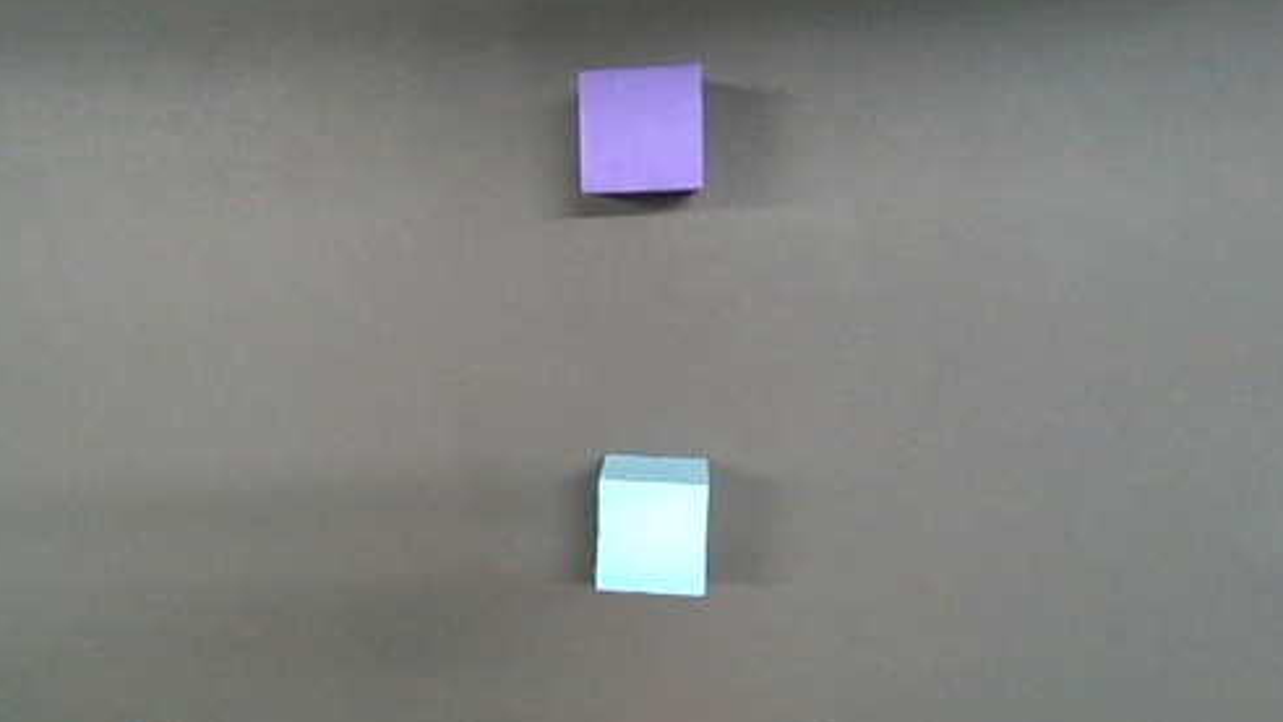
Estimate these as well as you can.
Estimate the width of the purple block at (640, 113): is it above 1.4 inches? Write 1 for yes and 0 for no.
1
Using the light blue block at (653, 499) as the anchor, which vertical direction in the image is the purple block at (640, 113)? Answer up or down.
Up.
